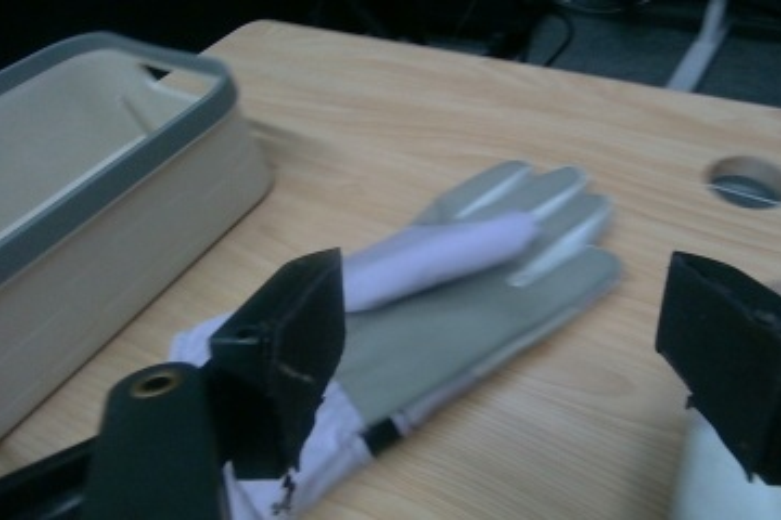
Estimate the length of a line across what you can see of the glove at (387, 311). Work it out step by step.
True size ≈ 8.7 cm
Edge pixels: (349, 258), (450, 399)
Apparent size = √((450 - 349)² + (399 - 258)²) = 173 px
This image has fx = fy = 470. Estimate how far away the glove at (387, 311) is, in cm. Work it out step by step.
Depth = focal length × true size / apparent size = 470 × 8.7 / 173 = 23.6 cm
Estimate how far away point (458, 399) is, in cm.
23.2
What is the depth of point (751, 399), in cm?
7.1
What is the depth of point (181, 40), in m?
0.94
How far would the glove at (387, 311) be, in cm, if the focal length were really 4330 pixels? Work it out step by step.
Depth = focal length × true size / apparent size = 4330 × 8.7 / 173 = 217.8 cm
